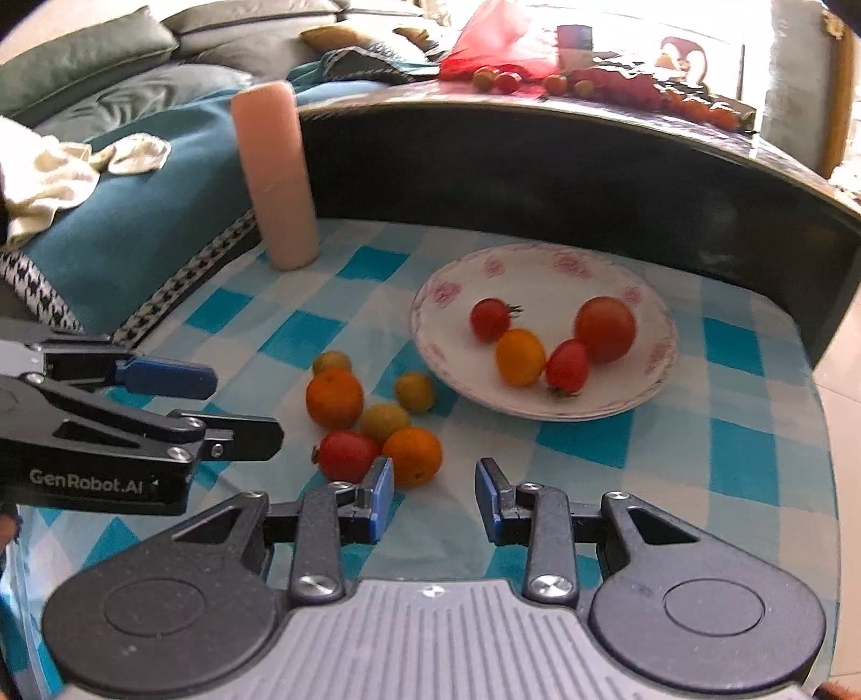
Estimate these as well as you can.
Camera-wise, the white flowered plate at [657, 345] or the red tomato at [347, 455], which is closer?
(A) the white flowered plate
(B) the red tomato
Answer: B
Tell me: the large tomato at [604, 322] or the tall peach cylinder at [277, 175], which is nearer the camera?
(A) the large tomato
(B) the tall peach cylinder
Answer: A
For this image, determine the depth of the orange fruit at [520, 350].
(A) 4.8 in
(B) 17.9 in
(C) 2.5 in
(D) 9.3 in
Answer: D
Planning a pinch grasp on the orange fruit at [520, 350]: how wide is it?
(A) 4.9 in
(B) 1.2 in
(C) 2.4 in
Answer: B
